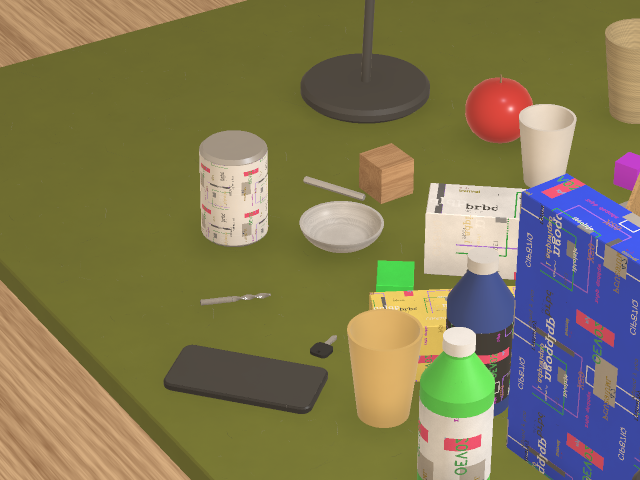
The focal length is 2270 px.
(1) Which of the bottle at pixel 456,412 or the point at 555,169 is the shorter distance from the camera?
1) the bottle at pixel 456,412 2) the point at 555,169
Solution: 1)
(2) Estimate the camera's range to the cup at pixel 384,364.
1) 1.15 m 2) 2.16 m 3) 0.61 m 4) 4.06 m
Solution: 2)
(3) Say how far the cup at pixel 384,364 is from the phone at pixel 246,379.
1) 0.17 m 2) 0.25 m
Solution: 1)
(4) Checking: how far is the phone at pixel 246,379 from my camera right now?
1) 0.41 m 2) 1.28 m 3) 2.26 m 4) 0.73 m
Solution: 3)
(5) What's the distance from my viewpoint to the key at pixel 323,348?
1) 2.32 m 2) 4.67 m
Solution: 1)
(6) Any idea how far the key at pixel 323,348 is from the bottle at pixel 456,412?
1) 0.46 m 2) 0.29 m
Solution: 2)
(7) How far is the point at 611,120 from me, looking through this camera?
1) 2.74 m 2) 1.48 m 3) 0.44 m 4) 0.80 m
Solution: 1)
